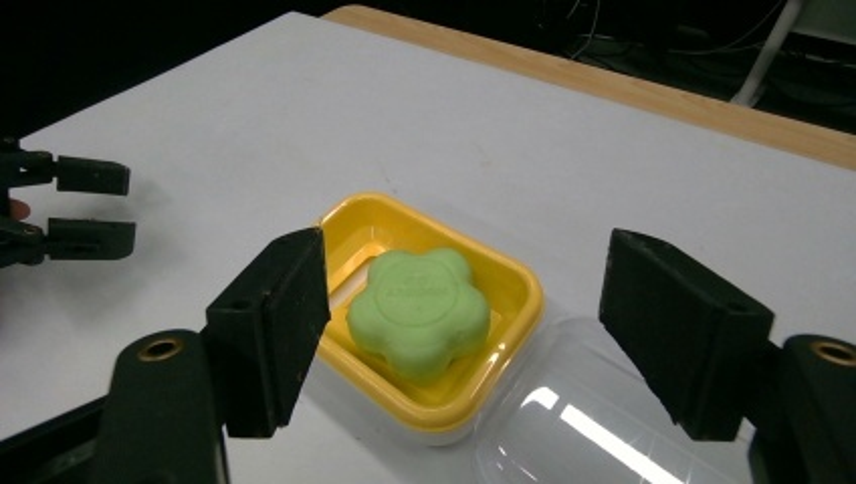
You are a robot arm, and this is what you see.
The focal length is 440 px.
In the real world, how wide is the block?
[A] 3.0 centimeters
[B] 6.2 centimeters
B

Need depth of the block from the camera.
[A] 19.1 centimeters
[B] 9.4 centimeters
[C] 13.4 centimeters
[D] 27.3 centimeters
A

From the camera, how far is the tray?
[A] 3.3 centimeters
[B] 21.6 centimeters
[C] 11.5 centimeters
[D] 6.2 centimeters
B

